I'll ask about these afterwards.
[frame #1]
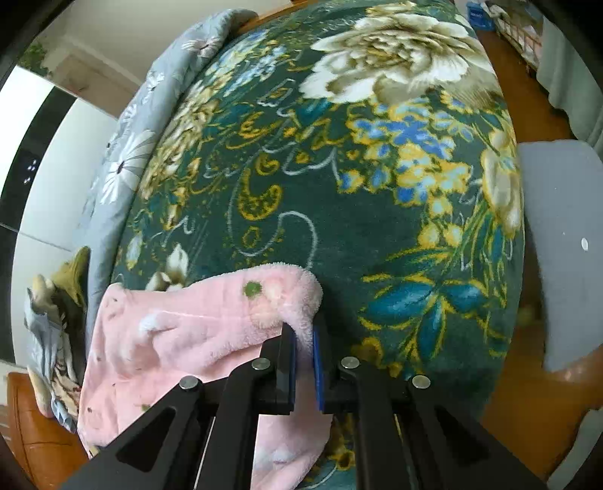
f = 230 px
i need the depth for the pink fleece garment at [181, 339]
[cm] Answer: I'd estimate 14.6 cm.
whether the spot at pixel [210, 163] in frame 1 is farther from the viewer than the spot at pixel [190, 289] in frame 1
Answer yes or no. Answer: yes
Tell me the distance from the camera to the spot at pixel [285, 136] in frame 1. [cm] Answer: Somewhere near 19.1 cm.
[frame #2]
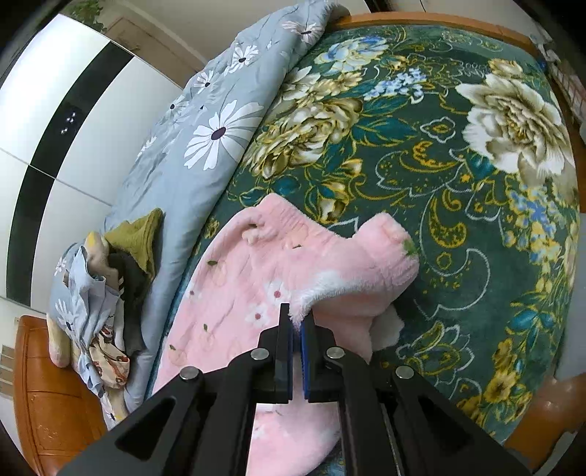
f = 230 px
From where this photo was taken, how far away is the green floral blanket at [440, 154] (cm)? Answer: Roughly 21.4 cm.
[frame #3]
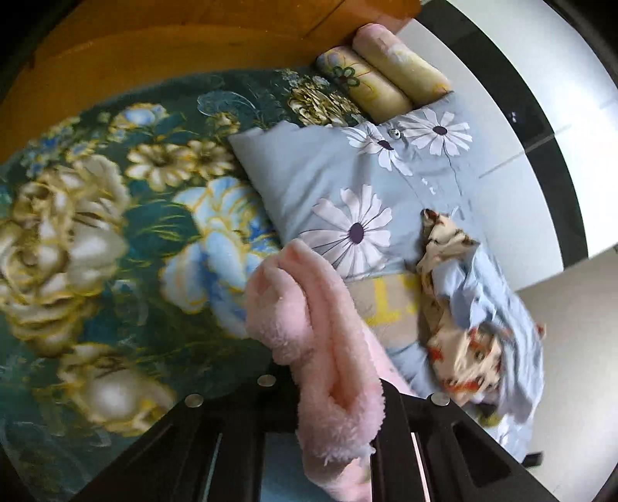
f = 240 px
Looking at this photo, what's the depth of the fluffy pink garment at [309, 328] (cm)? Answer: Close to 8.2 cm.
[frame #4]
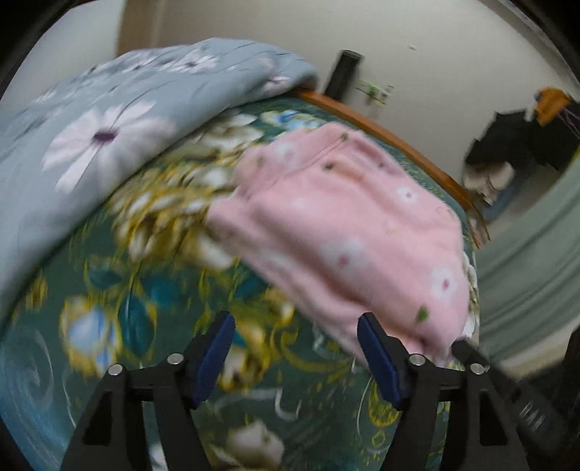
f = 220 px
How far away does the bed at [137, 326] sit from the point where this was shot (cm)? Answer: Somewhere near 15.2 cm.
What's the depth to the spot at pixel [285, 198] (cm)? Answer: About 19.9 cm.
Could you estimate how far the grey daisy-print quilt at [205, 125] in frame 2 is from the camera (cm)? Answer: Around 46.6 cm.
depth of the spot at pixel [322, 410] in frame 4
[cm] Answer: Close to 15.9 cm.
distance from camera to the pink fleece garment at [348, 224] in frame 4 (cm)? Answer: Depth: 19.1 cm.
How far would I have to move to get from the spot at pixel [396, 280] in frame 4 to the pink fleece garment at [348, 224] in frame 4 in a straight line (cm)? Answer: I get 6.5 cm.
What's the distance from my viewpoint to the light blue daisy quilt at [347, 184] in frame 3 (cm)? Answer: 33.1 cm from the camera.
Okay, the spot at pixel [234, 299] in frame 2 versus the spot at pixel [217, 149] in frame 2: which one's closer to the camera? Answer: I'd say the spot at pixel [234, 299] in frame 2.
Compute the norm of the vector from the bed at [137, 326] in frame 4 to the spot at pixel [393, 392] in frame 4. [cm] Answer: Somewhere around 19.5 cm.
